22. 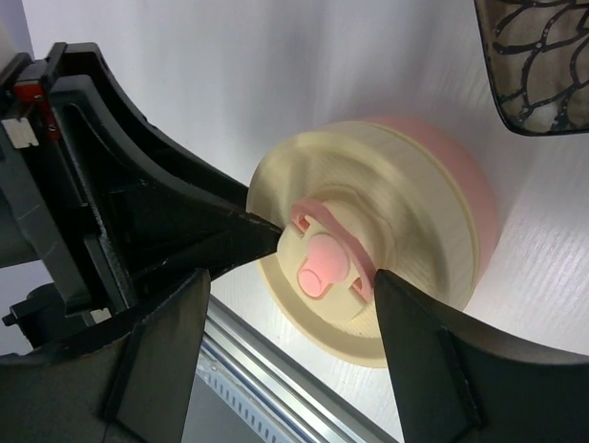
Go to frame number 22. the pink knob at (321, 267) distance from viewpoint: 17.5 centimetres
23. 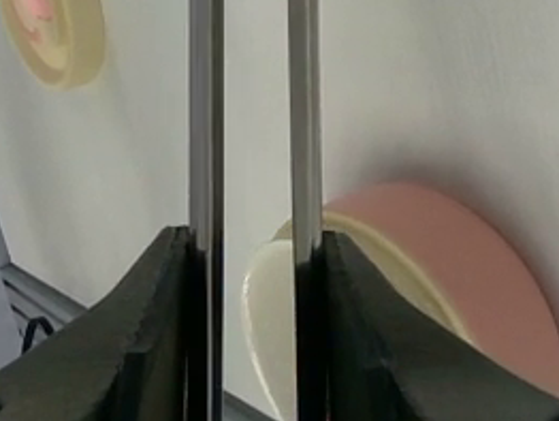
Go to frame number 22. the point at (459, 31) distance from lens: 16.7 centimetres
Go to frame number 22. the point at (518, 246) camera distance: 17.9 centimetres
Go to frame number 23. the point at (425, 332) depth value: 9.7 centimetres
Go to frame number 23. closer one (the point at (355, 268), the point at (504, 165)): the point at (355, 268)
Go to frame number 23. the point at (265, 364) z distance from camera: 33.4 centimetres
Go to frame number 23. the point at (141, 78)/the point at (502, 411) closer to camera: the point at (502, 411)
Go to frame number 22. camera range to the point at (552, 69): 13.6 centimetres
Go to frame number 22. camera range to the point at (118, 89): 16.8 centimetres
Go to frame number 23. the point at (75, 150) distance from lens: 57.3 centimetres
